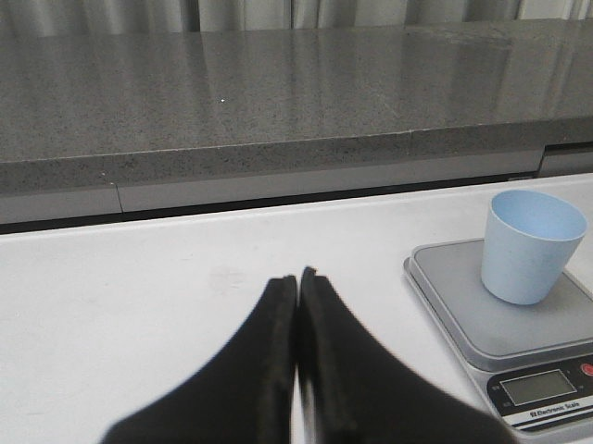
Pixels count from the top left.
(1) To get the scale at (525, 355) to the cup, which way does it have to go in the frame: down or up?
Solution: up
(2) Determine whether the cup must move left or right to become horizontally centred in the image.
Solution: left
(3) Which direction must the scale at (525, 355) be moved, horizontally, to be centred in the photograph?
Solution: left
